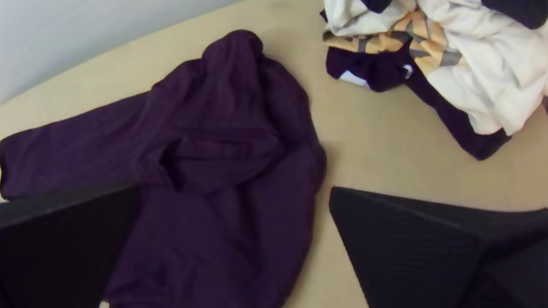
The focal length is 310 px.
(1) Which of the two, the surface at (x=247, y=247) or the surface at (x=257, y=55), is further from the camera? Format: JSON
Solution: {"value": "surface at (x=257, y=55)"}
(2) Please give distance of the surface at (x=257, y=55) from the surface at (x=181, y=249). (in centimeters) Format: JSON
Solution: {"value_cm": 24.8}
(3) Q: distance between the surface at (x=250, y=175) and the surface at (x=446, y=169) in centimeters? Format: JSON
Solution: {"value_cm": 21.0}
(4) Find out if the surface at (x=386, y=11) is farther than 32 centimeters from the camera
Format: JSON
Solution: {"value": false}
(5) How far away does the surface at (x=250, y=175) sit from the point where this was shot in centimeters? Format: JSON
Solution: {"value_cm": 32.0}
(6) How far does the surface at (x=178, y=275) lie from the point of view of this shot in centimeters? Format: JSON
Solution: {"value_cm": 30.2}
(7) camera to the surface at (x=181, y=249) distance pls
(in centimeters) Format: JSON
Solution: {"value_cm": 31.3}
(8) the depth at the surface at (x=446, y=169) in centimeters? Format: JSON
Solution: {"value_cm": 28.9}
